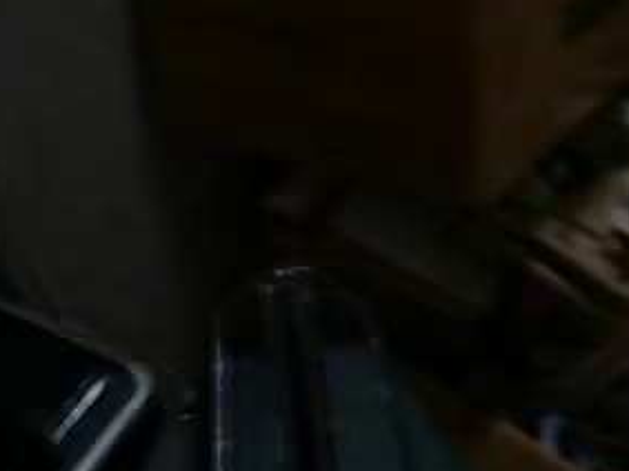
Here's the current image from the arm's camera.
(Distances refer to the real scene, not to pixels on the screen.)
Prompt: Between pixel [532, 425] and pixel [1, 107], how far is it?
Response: 511 mm

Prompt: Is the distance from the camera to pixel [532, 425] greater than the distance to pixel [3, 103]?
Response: yes

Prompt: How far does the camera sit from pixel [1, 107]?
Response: 687 mm

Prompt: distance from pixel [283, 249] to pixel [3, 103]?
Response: 330 mm

